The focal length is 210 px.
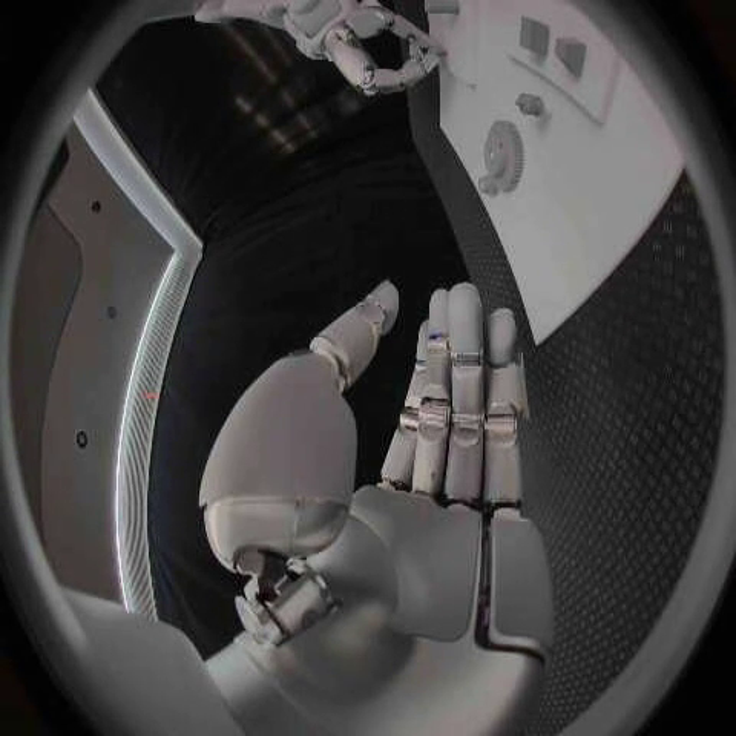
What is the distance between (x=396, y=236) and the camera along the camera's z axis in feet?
3.047

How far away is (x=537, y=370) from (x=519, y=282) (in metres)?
0.082

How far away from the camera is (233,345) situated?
1.084 metres

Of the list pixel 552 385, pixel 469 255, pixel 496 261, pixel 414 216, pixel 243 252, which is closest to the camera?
pixel 552 385

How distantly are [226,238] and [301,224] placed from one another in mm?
918

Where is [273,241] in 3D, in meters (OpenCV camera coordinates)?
(-0.654, -0.680, 1.211)

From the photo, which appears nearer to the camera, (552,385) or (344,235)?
(552,385)

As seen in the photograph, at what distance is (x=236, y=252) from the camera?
1.332 meters

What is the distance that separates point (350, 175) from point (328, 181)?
6.17 inches

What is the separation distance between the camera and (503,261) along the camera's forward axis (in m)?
0.226

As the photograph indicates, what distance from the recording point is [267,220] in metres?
1.299

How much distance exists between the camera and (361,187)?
108.5cm

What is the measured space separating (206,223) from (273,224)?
105.6 centimetres

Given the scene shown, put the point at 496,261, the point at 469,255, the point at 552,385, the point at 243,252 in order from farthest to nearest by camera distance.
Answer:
the point at 243,252, the point at 469,255, the point at 496,261, the point at 552,385

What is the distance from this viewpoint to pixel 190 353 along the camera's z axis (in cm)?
123.9

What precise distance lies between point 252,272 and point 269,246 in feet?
0.588

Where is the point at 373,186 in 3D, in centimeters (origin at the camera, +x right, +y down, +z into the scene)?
(0.7, -86.2, 106.1)

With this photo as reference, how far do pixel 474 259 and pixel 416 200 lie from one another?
815 mm

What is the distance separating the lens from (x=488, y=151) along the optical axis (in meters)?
0.154

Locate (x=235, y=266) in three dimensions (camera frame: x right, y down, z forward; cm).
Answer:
(-101.4, -61.2, 129.3)

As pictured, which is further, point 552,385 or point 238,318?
point 238,318

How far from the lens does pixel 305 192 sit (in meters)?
1.234

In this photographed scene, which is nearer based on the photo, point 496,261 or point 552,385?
point 552,385
